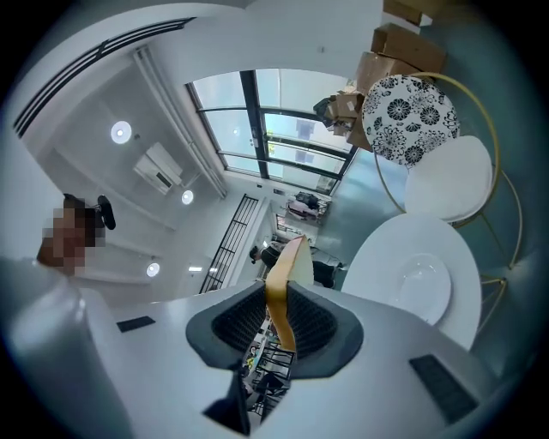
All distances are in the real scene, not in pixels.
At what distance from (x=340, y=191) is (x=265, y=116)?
138.61 inches

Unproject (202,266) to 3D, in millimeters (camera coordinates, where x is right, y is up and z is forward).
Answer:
(-3930, -2568, 6372)

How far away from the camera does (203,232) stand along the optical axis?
6.838m

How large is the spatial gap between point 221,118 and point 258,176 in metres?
3.008

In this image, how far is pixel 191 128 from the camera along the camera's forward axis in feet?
12.765

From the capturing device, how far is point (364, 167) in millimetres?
2601

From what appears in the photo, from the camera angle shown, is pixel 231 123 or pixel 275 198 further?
pixel 275 198

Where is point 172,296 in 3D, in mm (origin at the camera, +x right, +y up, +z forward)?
(-6076, -4594, 5900)

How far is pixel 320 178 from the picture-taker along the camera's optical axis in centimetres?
495.0

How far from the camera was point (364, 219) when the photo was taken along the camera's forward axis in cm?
218.9

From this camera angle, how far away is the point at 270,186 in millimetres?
5989

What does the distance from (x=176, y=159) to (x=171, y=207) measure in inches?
97.09

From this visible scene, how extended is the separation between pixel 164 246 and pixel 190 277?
2.311m

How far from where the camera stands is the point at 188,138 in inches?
160.10

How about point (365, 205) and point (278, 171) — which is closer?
point (365, 205)

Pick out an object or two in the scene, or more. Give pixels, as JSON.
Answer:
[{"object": "table", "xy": [377, 257]}, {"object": "white plate", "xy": [424, 286]}, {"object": "bread", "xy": [280, 291]}]

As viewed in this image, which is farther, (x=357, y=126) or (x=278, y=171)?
(x=278, y=171)

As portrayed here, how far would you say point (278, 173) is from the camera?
5579mm
